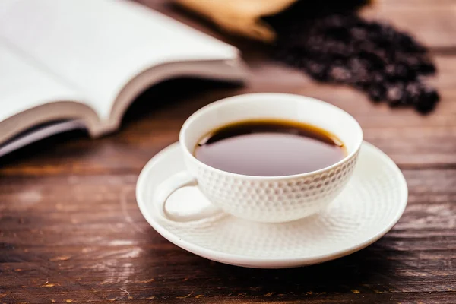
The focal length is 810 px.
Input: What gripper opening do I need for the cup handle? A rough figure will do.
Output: About 27mm.
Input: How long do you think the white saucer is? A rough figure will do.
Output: About 142mm.
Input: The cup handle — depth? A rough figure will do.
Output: About 444mm.
